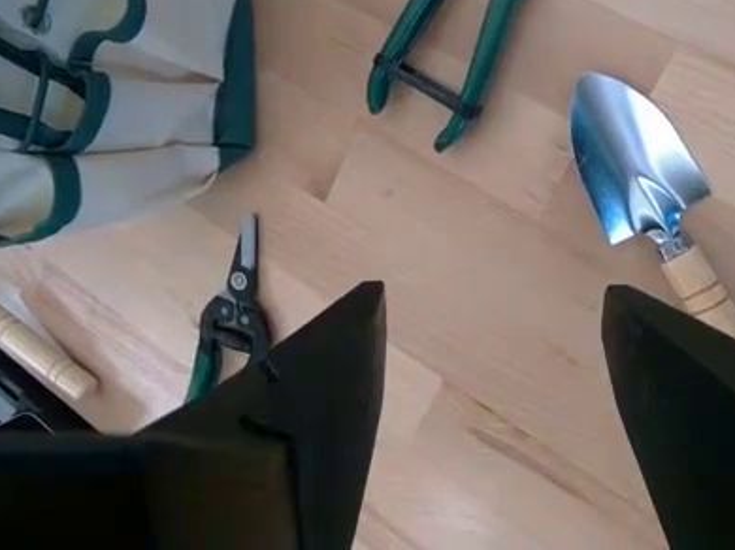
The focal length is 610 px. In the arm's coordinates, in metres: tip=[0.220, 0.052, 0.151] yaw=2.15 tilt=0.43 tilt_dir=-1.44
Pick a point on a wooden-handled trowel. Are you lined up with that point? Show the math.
Wooden-handled trowel: pixel (641, 174)
Going straight down, the gripper lands at: (614, 191)
Offset right in the image: about 0.010 m
Offset up in the image: about 0.006 m
Image right, in the arm's axes = (cos(yaw), sin(yaw)) = (cos(2.15), sin(2.15)) = (-0.547, 0.837)
Image up, in the arm's axes = (-sin(yaw), cos(yaw)) = (-0.837, -0.547)
Move = offset right * image right + offset up * image up = 0.010 * (-0.547, 0.837) + 0.006 * (-0.837, -0.547) = (-0.010, 0.005) m
Target = tip + move = (0.220, 0.052) + (-0.010, 0.005) = (0.210, 0.057) m
Distance to move = sqrt((-0.010)^2 + 0.005^2) = 0.011 m
Lined up (within 0.02 m)? 0.011 < 0.02, so yes
